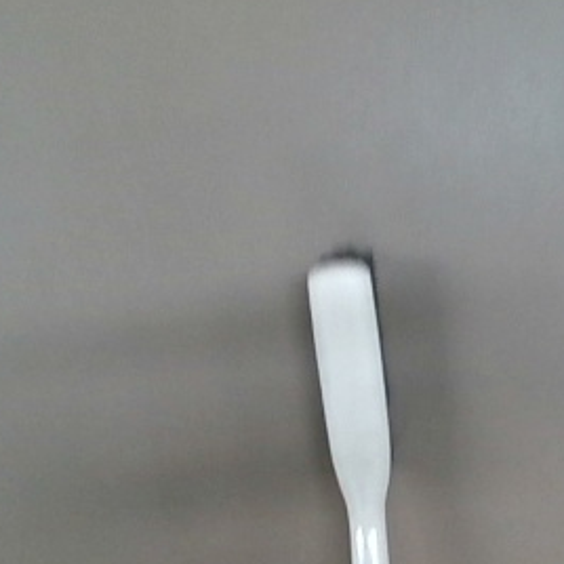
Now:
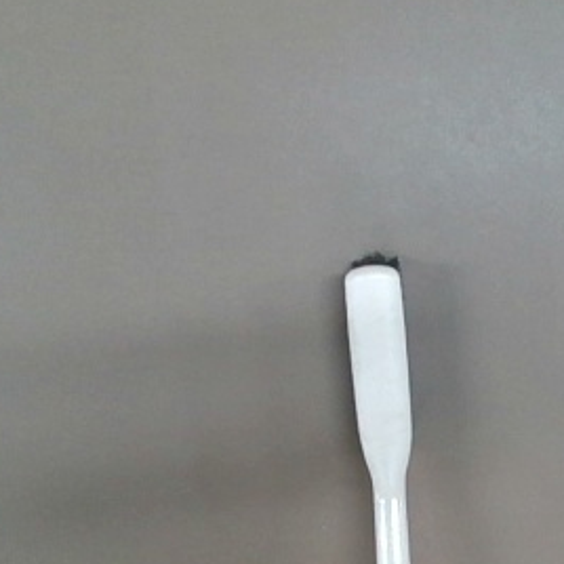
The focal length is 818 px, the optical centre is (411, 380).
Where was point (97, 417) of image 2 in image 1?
[46, 434]
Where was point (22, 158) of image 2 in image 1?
out of view
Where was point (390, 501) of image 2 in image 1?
[367, 531]
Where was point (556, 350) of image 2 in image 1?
[557, 354]
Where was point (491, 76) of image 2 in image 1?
[475, 40]
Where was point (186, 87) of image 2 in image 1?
[128, 62]
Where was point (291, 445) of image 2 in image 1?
[260, 463]
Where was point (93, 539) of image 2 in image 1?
out of view
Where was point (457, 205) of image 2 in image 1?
[440, 189]
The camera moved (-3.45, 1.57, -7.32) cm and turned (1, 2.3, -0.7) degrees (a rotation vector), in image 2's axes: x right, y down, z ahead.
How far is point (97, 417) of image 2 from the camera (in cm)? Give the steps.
Same point in image 1: (46, 434)
Lens distortion: small
With the camera's turn undone = (46, 434) rotated by (-1, -2.3, 0.7) degrees = (5, 445)
Shift in x = 5 - 97 = -92 px
Pixels from centre = 5 - 411 = -406 px
Depth = (focal length · move right - pixels from centre · move ahead) / shift = (818 · (-3.45) - (-406) · (-7.32)) / (-92) = (-2822.1 - 2971.92) / (-92) = -5794.02 / (-92) = 63.0 cm
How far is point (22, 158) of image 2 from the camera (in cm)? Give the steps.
Same point in image 1: out of view, so can't triangulate
Estimated depth ≈ 58.2 cm
